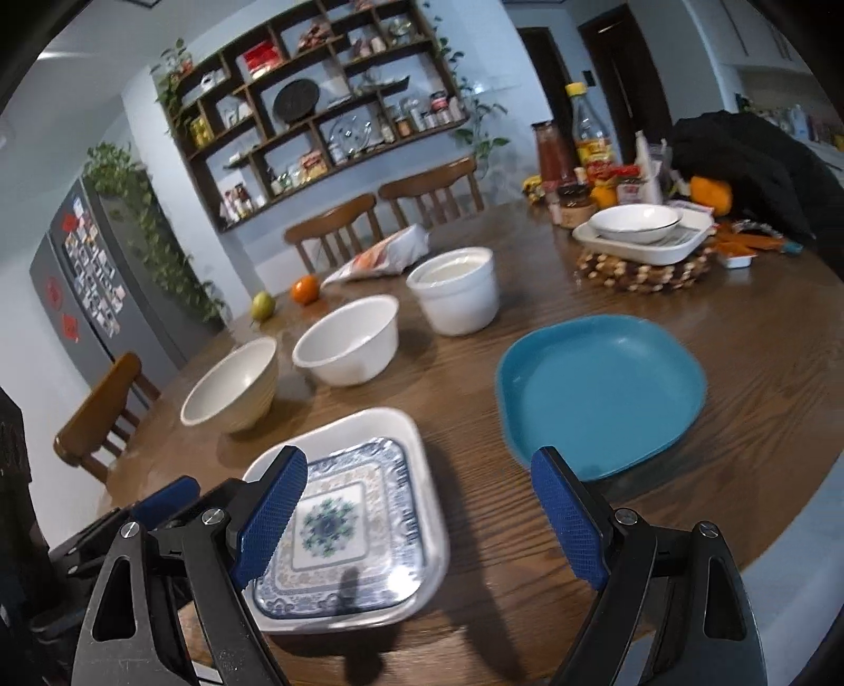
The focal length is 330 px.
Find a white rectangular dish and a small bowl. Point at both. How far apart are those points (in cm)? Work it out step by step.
White rectangular dish: pixel (388, 425), depth ≈ 21.8 cm
Small bowl: pixel (338, 344), depth ≈ 34.8 cm
Gap across the image ≈ 9.1 cm
Depth gap = 34.8 − 21.8 = 13.0 cm
Distance = √(gap across the image² + depth gap²) = √(9.1² + 13.0²) = 15.9 cm
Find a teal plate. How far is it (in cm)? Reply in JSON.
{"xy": [607, 389], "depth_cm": 18.5}
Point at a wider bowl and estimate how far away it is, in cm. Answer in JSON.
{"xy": [634, 220], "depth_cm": 29.2}
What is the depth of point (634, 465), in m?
0.142
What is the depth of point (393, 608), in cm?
11.5
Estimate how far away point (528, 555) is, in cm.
13.1
